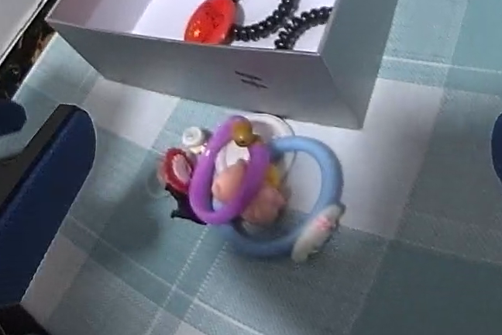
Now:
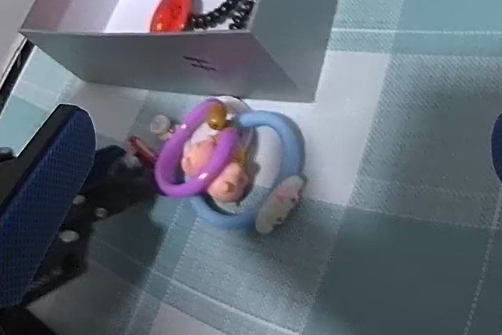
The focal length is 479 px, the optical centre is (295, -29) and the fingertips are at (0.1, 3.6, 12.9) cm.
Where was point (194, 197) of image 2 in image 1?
[225, 216]
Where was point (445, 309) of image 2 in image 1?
out of view
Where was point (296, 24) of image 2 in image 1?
[355, 49]
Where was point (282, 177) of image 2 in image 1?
[320, 204]
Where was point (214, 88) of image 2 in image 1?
[260, 105]
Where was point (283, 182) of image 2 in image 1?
[321, 210]
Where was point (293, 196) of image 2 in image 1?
[331, 225]
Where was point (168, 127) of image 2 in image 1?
[202, 140]
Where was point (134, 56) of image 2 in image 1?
[170, 62]
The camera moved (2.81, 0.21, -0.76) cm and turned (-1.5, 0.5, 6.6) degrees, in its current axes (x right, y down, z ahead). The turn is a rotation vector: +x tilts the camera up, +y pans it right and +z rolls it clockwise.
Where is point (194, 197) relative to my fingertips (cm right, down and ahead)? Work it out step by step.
Same point in image 1: (225, 216)
Lens distortion: too large to triangulate
Estimated depth ≈ 20.0 cm
Right of the camera ≈ -4.7 cm
Down from the camera ≈ 10.4 cm
From the fingertips = (right, down, depth) − fingertips = (-4.7, 10.4, 20.0) − (0.1, 3.6, 12.9) = (-4.8, 6.8, 7.1) cm
Between the fingers? no
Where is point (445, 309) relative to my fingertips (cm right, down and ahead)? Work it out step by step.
Same point in image 1: out of view, so can't triangulate
Estimated depth ≈ 13.7 cm
Right of the camera ≈ 5.5 cm
Down from the camera ≈ 12.4 cm
From the fingertips = (right, down, depth) − fingertips = (5.5, 12.4, 13.7) − (0.1, 3.6, 12.9) = (5.4, 8.8, 0.8) cm
Between the fingers? no
